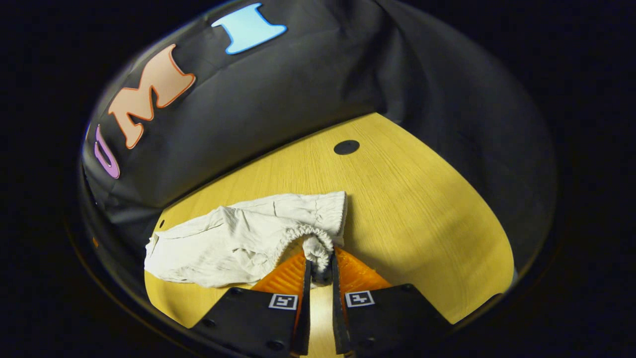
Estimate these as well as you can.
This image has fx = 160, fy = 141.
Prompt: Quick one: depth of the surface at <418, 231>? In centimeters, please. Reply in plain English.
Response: In camera coordinates, the surface at <418, 231> has a depth of 15 centimeters.

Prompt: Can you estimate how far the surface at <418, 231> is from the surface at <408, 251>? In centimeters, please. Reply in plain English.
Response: The estimated distance from the surface at <418, 231> to the surface at <408, 251> is 3 centimeters.

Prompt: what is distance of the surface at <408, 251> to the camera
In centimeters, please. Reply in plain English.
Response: The surface at <408, 251> has a depth from the camera of 14 centimeters.

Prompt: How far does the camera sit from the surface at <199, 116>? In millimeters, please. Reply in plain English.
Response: Measured from the camera, the surface at <199, 116> is 298 millimeters away.

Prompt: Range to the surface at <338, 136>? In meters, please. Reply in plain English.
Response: From where the picture was taken, the surface at <338, 136> is about 0.36 meters away.

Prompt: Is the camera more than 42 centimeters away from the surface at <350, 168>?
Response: no

